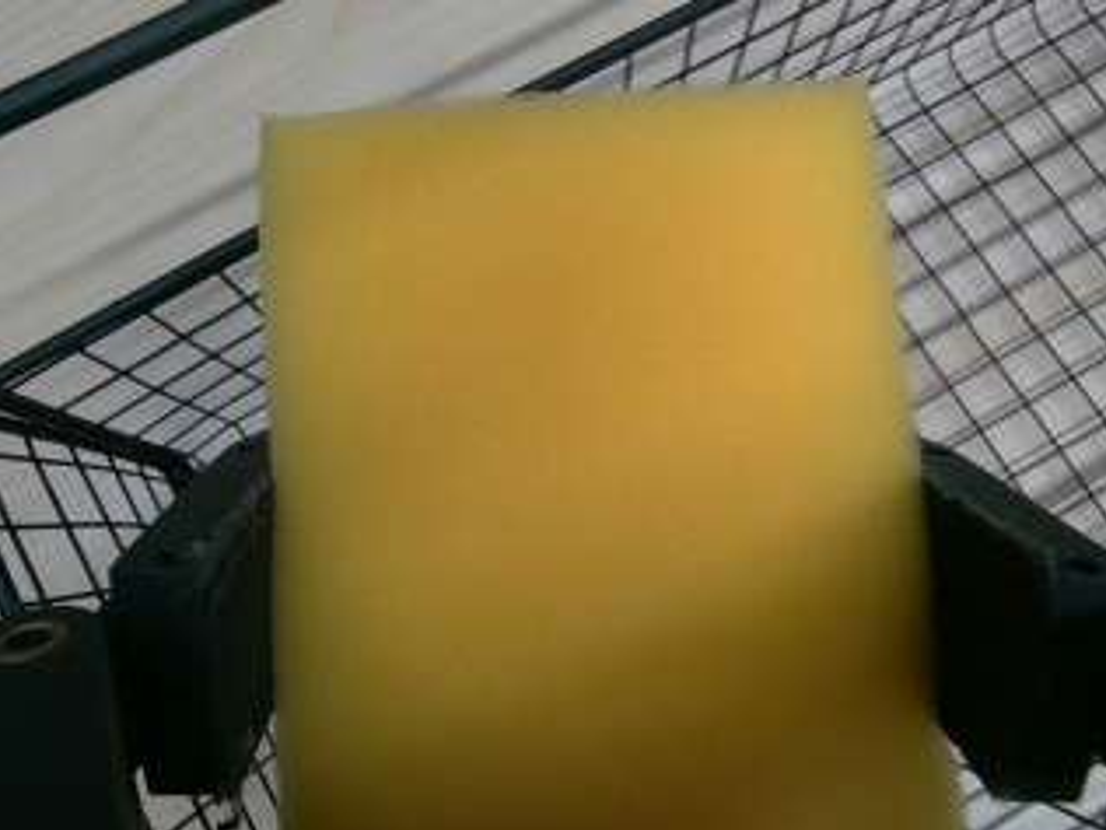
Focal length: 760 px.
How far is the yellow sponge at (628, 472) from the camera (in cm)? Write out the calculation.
Real size ~ 6.8 cm
Edges: (277, 490), (913, 459)
Size in the image = sqrt((913 - 277)**2 + (490 - 459)**2) = 637 px
Distance from the camera = focal length * real size / size in the image = 760 * 6.8 / 637 = 8.1 cm
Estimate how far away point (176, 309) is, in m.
0.205
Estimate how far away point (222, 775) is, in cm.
6.9
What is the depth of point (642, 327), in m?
0.080
